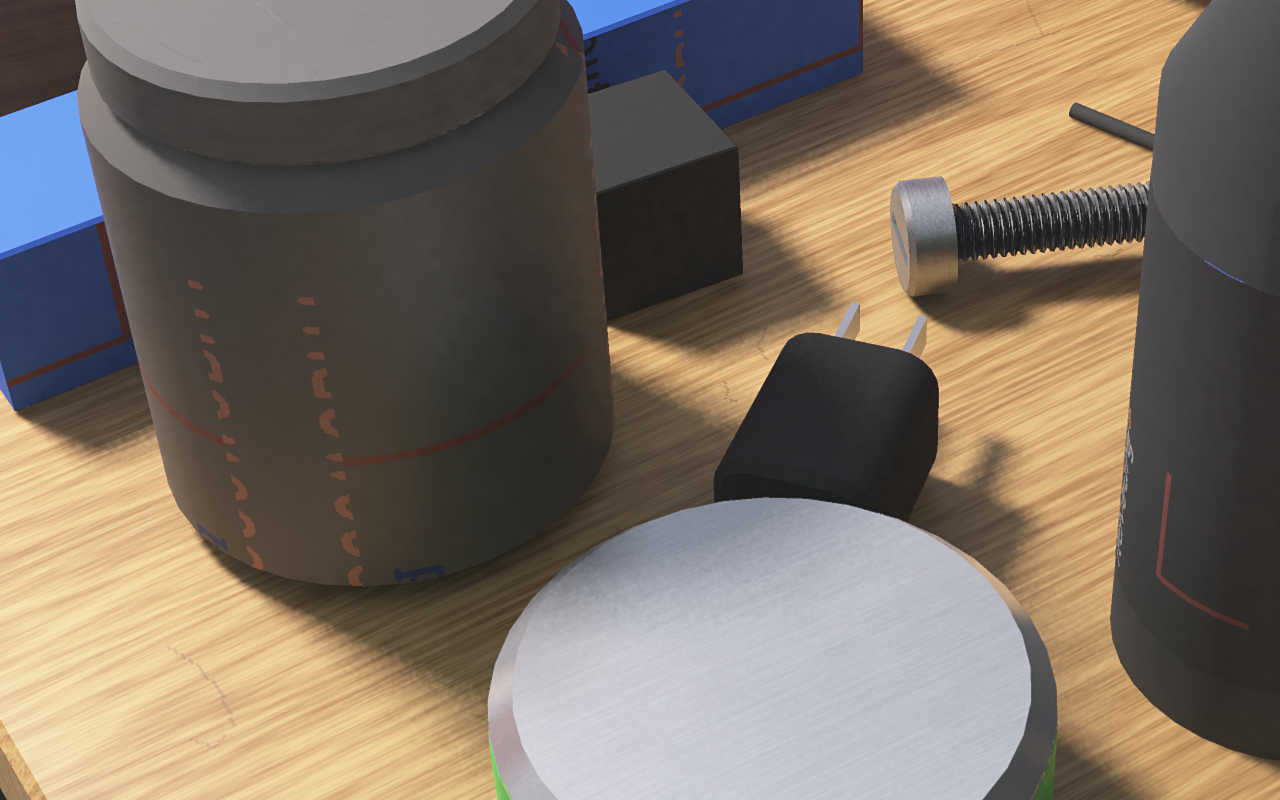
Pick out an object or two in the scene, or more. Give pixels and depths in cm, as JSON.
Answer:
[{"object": "charger", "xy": [839, 424], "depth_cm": 42.5}]

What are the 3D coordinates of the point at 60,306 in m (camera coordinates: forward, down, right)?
(0.476, -0.018, -0.109)

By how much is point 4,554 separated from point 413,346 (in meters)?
0.101

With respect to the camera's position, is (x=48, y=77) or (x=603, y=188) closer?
(x=603, y=188)

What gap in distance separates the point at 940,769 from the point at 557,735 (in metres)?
0.056

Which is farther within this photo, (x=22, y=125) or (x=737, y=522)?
(x=22, y=125)

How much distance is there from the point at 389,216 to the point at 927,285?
0.138m

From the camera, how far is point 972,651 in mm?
376

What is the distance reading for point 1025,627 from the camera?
381mm

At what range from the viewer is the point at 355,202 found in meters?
0.383

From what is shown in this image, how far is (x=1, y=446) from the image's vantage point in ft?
1.567

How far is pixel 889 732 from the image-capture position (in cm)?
36.5

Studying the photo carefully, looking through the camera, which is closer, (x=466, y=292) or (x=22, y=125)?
(x=466, y=292)

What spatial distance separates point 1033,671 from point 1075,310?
0.134 m

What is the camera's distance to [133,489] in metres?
0.466

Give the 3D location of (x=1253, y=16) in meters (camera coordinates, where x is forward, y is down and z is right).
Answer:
(0.339, -0.052, 0.082)

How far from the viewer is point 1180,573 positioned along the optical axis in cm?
38.9

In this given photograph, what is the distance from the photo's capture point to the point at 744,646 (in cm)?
37.9
